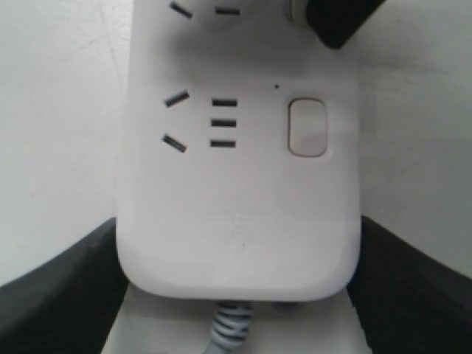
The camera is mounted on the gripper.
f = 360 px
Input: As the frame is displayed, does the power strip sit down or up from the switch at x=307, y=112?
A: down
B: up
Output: A
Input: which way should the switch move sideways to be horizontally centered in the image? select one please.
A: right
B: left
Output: B
